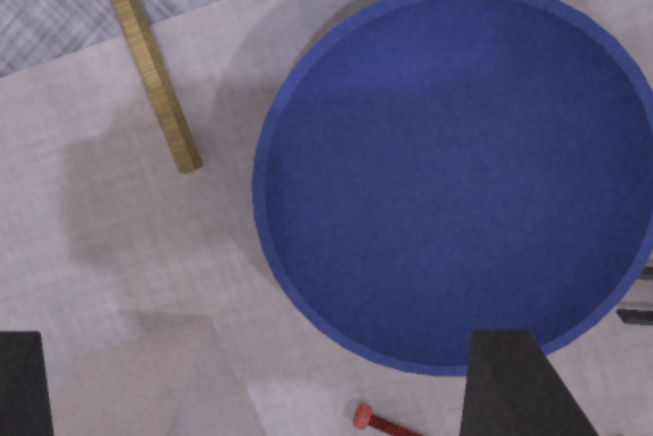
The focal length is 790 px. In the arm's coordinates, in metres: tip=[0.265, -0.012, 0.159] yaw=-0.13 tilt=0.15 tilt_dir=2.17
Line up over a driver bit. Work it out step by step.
Driver bit: pixel (149, 60)
Spot straight below the gripper: (289, 221)
Gap right in the image ≈ -0.037 m
Gap up in the image ≈ 0.039 m
Image right, in the arm's axes = (cos(yaw), sin(yaw)) = (cos(-0.13), sin(-0.13)) = (0.992, -0.130)
Image up, in the arm's axes = (-sin(yaw), cos(yaw)) = (0.130, 0.992)
Move = gap right × image right + gap up × image up = -0.037 × (0.992, -0.130) + 0.039 × (0.130, 0.992) = (-0.032, 0.043) m
Goal = tip + move = (0.265, -0.012) + (-0.032, 0.043) = (0.233, 0.031) m
Distance to move = √((-0.032)² + 0.043²) = 0.054 m
Lined up to begin with (within 0.02 m)? 0.054 ≥ 0.02, so no
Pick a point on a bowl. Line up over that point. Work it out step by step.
Bowl: pixel (459, 176)
Spot straight below the gripper: (289, 221)
Gap right in the image ≈ 0.044 m
Gap up in the image ≈ 0.010 m
Image right, in the arm's axes = (cos(yaw), sin(yaw)) = (cos(-0.13), sin(-0.13)) = (0.992, -0.130)
Image up, in the arm's axes = (-sin(yaw), cos(yaw)) = (0.130, 0.992)
Move = gap right × image right + gap up × image up = 0.044 × (0.992, -0.130) + 0.010 × (0.130, 0.992) = (0.045, 0.004) m
Goal = tip + move = (0.265, -0.012) + (0.045, 0.004) = (0.310, -0.008) m
Distance to move = √(0.045² + 0.004²) = 0.045 m
Lined up to begin with (within 0.02 m)? 0.045 ≥ 0.02, so no
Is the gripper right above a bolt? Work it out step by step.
Bolt: pixel (391, 428)
Spot straight below the gripper: (289, 221)
Gap right in the image ≈ 0.030 m
Gap up in the image ≈ -0.067 m
Image right, in the arm's axes = (cos(yaw), sin(yaw)) = (cos(-0.13), sin(-0.13)) = (0.992, -0.130)
Image up, in the arm's axes = (-sin(yaw), cos(yaw)) = (0.130, 0.992)
Move = gap right × image right + gap up × image up = 0.030 × (0.992, -0.130) + (-0.067) × (0.130, 0.992) = (0.021, -0.070) m
Goal = tip + move = (0.265, -0.012) + (0.021, -0.070) = (0.286, -0.082) m
Distance to move = √(0.021² + (-0.070)²) = 0.073 m
Lined up (within 0.02 m)? 0.073 ≥ 0.02, so no
